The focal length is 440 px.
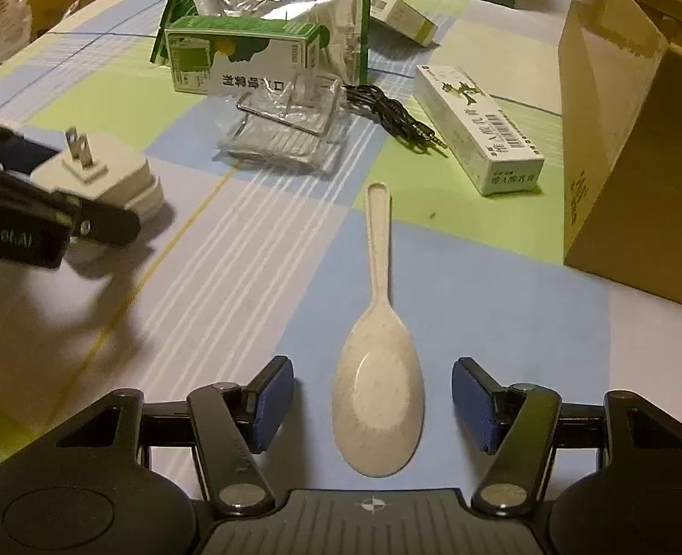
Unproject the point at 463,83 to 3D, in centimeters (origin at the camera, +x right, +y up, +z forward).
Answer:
(7.7, 12.3, 25.7)

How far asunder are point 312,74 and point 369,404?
203mm

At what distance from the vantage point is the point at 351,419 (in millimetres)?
132

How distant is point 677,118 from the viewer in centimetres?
12.2

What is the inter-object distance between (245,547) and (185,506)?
12 mm

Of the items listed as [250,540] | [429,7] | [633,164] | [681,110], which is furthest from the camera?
[429,7]

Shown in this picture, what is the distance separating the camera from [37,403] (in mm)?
151

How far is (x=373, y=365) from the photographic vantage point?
138 millimetres

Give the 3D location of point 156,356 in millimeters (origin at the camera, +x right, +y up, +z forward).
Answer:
(-75, -32, 168)

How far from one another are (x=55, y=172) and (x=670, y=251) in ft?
0.967

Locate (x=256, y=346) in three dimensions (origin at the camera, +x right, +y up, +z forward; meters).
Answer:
(-0.034, -0.027, 0.173)

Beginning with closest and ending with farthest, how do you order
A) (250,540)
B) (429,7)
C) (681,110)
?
(250,540) < (681,110) < (429,7)

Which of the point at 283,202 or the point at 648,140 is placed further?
the point at 283,202

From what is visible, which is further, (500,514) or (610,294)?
(610,294)

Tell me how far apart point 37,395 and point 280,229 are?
13.7 cm

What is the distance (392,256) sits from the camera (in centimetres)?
20.0

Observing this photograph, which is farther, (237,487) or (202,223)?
(202,223)

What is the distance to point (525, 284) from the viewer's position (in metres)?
0.193

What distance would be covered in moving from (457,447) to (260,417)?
0.254 feet

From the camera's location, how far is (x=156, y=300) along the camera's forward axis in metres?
0.184

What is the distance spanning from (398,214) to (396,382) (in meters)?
0.103

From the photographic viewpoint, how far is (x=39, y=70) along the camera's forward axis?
0.336m

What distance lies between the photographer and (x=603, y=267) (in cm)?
19.1
